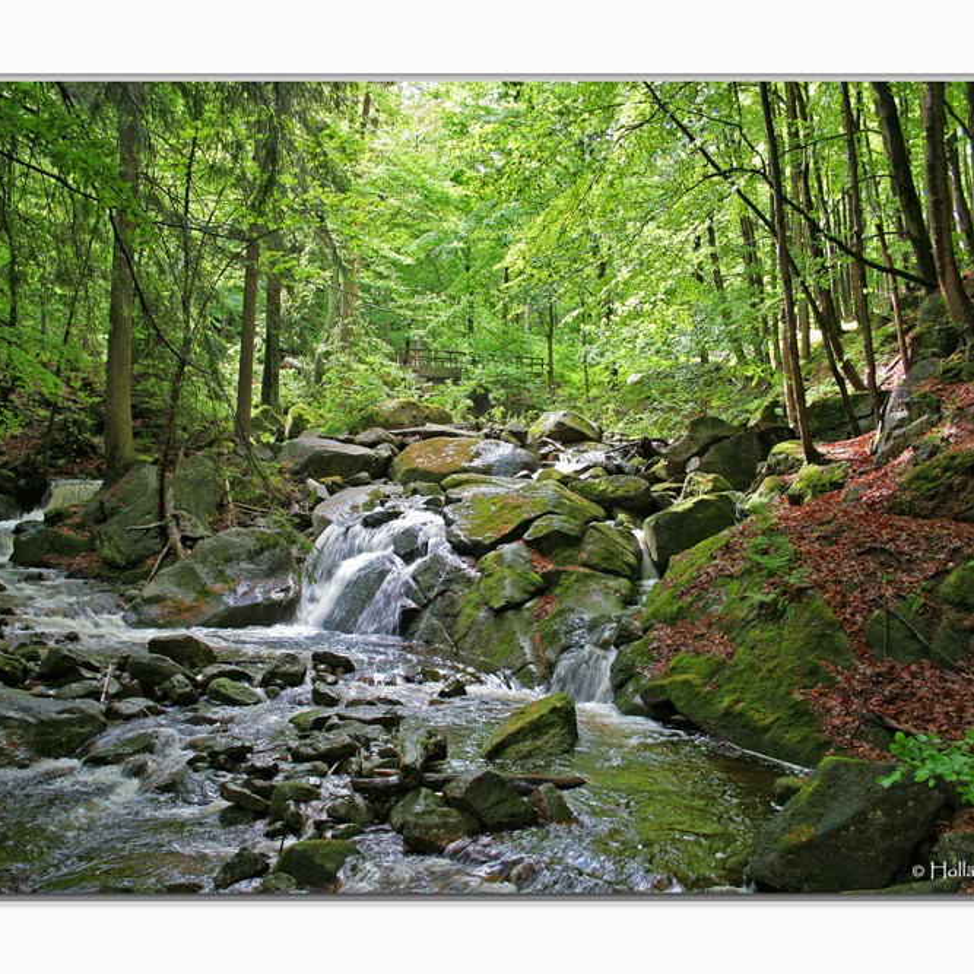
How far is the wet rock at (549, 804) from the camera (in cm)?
368.6
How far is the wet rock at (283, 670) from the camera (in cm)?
587.5
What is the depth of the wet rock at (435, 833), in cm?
339.3
